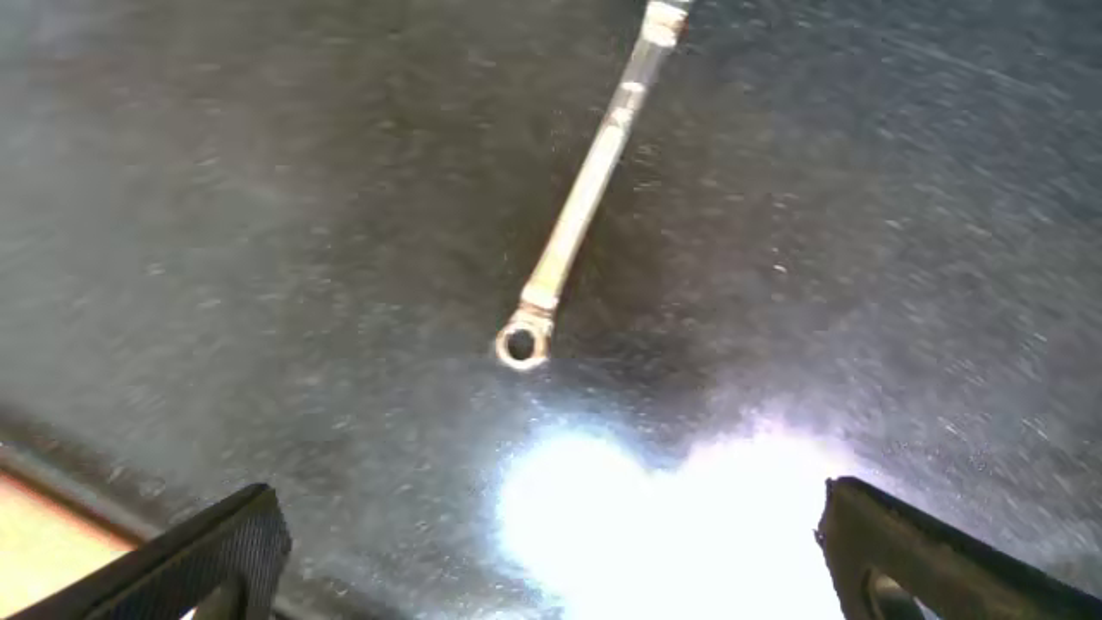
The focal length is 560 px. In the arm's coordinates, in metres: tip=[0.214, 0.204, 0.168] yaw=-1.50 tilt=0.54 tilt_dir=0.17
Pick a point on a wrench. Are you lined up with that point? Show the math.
Wrench: at (526, 333)
Going straight down, the gripper lands at: (583, 413)
Error right in the picture ≈ -0.027 m
Error up in the picture ≈ 0.037 m
Picture right, in the arm's axes = (cos(yaw), sin(yaw)) = (cos(-1.50), sin(-1.50)) = (0.071, -0.997)
Picture up, in the arm's axes = (-sin(yaw), cos(yaw)) = (0.997, 0.071)
Move = error right * picture right + error up * picture up = -0.027 * (0.071, -0.997) + 0.037 * (0.997, 0.071) = (0.035, 0.030) m
Target = tip + move = (0.214, 0.204) + (0.035, 0.030) = (0.249, 0.234) m
Length of the move = sqrt(0.035^2 + 0.030^2) = 0.046 m
Lined up (within 0.02 m)? 0.046 >= 0.02, so no
